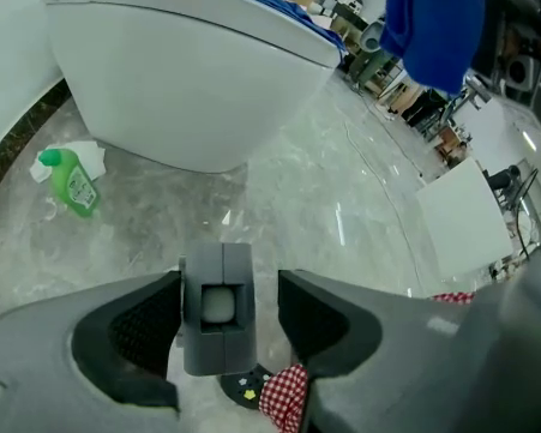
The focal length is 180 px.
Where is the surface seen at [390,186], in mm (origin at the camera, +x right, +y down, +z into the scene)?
(857, -183, 1203)

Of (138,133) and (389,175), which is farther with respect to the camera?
(389,175)

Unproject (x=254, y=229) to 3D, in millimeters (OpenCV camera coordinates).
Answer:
(-48, 42, 569)

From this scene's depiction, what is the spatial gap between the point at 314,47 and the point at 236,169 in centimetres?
46.3

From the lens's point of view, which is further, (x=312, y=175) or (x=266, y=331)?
(x=312, y=175)

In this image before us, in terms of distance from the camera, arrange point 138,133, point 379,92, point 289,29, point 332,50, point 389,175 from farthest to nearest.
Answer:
point 379,92 > point 389,175 > point 138,133 > point 332,50 > point 289,29

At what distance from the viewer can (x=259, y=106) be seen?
325 millimetres

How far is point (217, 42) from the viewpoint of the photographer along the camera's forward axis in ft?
0.625

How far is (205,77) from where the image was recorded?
24.5 cm

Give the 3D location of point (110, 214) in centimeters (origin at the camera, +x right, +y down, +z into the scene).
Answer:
(-41.5, 1.0, 36.8)

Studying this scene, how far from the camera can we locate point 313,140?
942 millimetres

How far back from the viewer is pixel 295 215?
2.203ft

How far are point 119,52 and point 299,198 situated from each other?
0.698m

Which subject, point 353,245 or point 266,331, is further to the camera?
point 353,245

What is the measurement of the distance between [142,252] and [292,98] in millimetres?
505

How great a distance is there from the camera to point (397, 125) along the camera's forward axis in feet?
7.658

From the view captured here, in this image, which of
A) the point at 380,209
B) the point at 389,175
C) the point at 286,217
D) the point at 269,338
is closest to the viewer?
the point at 269,338

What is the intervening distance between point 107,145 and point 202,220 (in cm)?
40.4

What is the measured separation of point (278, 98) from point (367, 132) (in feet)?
4.973

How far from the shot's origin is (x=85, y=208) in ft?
1.001

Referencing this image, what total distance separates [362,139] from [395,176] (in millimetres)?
392

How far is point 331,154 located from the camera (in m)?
0.975

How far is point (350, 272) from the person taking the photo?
70.3cm
